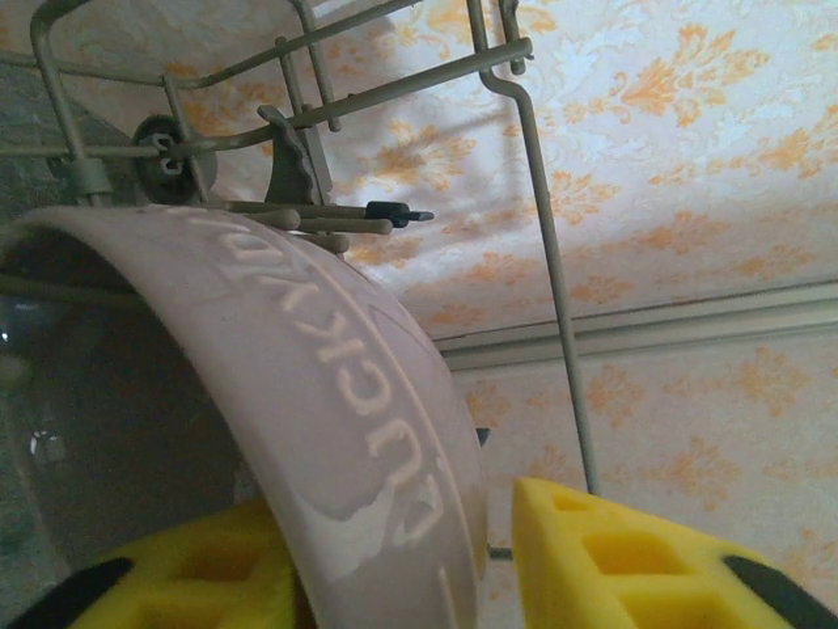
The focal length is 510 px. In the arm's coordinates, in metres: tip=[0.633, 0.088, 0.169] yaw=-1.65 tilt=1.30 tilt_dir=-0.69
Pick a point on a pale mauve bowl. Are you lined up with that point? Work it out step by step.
Pale mauve bowl: at (326, 380)
Going straight down, the gripper lands at: (138, 516)
Error right in the image ≈ -0.042 m (as if seen from straight overhead; perspective puts the point's pixel right of the landing spot)
Error up in the image ≈ 0.010 m
Image right, in the arm's axes = (cos(yaw), sin(yaw)) = (cos(-1.65), sin(-1.65)) = (-0.079, -0.997)
Image up, in the arm's axes = (-sin(yaw), cos(yaw)) = (0.997, -0.079)
Move = error right × image right + error up × image up = -0.042 × (-0.079, -0.997) + 0.010 × (0.997, -0.079) = (0.013, 0.041) m
Goal = tip + move = (0.633, 0.088) + (0.013, 0.041) = (0.646, 0.129) m
Length of the move = √(0.013² + 0.041²) = 0.043 m
Lined up (within 0.02 m)? 0.043 ≥ 0.02, so no
